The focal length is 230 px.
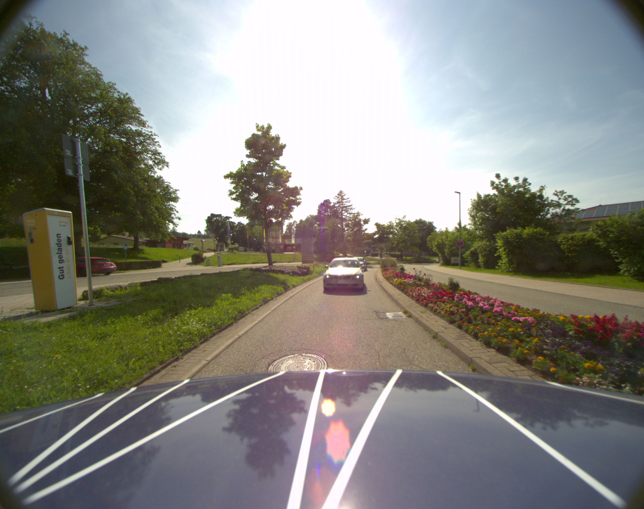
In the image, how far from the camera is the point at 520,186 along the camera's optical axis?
65.1 ft

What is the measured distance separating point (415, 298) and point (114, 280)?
17.7 m

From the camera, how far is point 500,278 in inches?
551

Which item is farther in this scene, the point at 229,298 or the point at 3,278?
the point at 3,278

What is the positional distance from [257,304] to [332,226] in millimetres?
60861

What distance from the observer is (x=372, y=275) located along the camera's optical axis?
1846 centimetres

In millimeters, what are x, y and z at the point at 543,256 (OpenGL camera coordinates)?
(13098, 5, -13428)

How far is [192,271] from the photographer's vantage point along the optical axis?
24.2 metres

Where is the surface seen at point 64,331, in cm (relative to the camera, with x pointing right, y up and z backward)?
(-416, -120, -364)

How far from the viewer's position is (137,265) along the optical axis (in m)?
24.5

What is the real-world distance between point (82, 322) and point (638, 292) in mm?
15863

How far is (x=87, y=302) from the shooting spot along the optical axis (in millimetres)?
5209

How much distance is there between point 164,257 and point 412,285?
41.1 meters

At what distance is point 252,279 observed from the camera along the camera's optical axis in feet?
35.2

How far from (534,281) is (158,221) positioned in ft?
108

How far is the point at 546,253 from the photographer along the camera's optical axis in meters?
13.3

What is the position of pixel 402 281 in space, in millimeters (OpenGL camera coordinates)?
(3848, -1177, -10943)

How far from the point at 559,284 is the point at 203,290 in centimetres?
1554

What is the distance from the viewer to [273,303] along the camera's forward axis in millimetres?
7672

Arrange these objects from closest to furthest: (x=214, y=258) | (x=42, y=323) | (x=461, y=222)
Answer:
(x=42, y=323)
(x=461, y=222)
(x=214, y=258)

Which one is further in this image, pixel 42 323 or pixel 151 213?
pixel 151 213

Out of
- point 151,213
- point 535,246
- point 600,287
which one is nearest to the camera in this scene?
point 600,287
